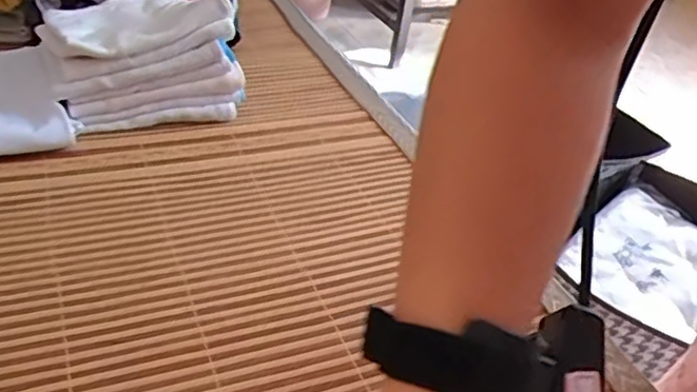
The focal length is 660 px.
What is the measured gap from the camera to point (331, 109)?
2.073 feet

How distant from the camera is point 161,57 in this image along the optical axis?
1.805 ft

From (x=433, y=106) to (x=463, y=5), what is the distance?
0.137 feet

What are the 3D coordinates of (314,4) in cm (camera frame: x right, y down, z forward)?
(-11.1, -63.0, 217.9)

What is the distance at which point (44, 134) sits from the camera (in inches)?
20.46

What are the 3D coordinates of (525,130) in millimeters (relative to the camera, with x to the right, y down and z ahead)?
(66, -25, 250)

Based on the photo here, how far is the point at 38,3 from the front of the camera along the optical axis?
2.142ft

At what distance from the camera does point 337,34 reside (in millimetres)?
2119

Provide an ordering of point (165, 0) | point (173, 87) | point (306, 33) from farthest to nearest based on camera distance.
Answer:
point (306, 33)
point (165, 0)
point (173, 87)

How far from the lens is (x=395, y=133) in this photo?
0.621 metres

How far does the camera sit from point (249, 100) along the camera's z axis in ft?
2.084

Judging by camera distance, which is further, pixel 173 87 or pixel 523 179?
pixel 173 87

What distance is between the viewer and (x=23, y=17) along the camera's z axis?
26.93 inches

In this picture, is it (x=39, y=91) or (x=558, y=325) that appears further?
(x=39, y=91)

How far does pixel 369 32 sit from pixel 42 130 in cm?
170.7

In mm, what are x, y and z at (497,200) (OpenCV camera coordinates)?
(55, 2, 249)

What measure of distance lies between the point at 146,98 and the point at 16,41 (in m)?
0.248

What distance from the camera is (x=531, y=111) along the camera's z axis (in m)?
0.249

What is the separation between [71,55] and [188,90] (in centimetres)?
9.9

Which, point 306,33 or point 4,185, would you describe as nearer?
point 4,185

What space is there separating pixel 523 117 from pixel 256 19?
617 millimetres

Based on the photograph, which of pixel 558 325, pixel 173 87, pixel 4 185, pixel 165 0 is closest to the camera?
pixel 558 325
